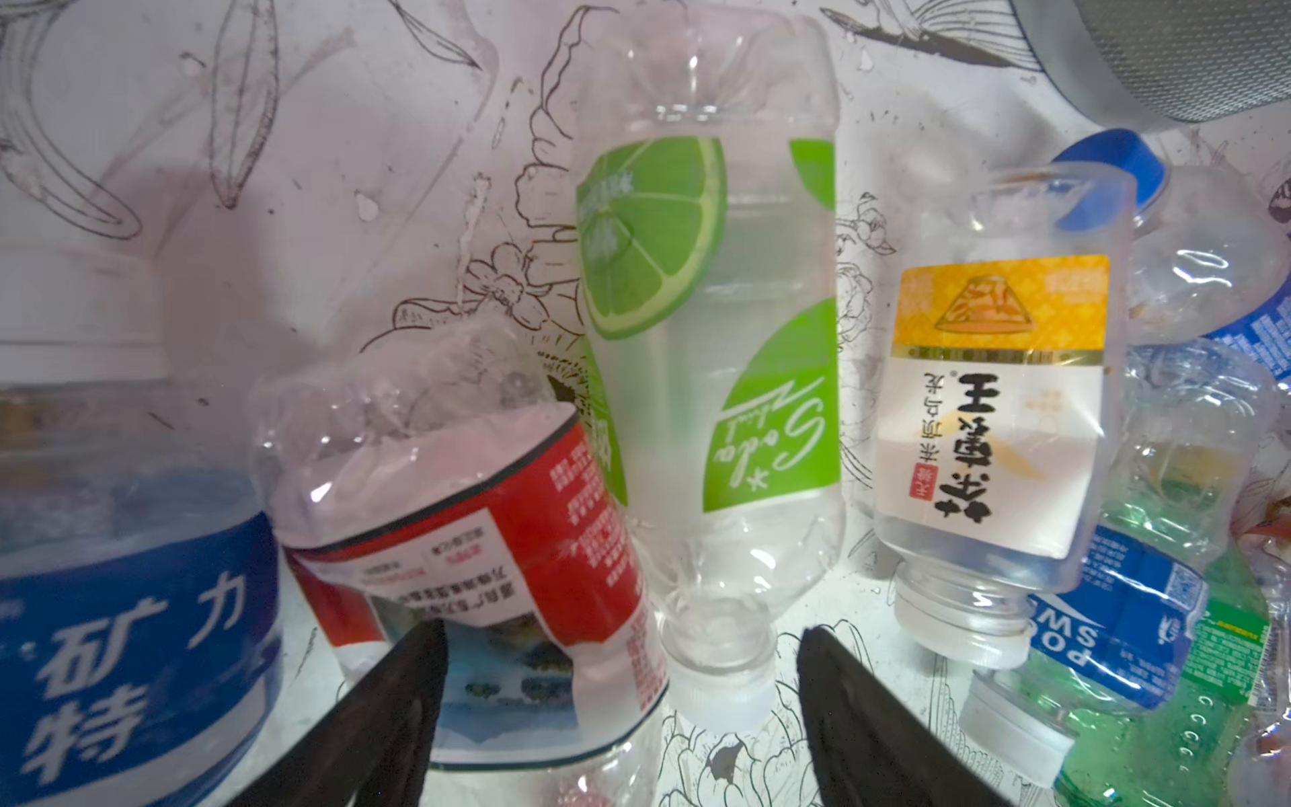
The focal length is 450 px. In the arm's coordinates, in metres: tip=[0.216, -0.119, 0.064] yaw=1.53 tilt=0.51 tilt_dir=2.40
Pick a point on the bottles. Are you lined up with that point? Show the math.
Bottles: at (993, 391)
Going straight down, the gripper lands at: (624, 651)
Offset right in the picture ≈ 0.126 m
Offset up in the picture ≈ 0.047 m
Picture right, in the arm's axes = (cos(yaw), sin(yaw)) = (cos(1.53), sin(1.53)) = (0.041, 0.999)
Picture up, in the arm's axes = (-sin(yaw), cos(yaw)) = (-0.999, 0.041)
Move = offset right · picture right + offset up · picture up = 0.126 · (0.041, 0.999) + 0.047 · (-0.999, 0.041) = (-0.042, 0.128) m
Target = tip + move = (0.216, -0.119) + (-0.042, 0.128) = (0.174, 0.009) m
Length of the move = √((-0.042)² + 0.128²) = 0.135 m
Lined up (within 0.02 m)? 0.135 ≥ 0.02, so no
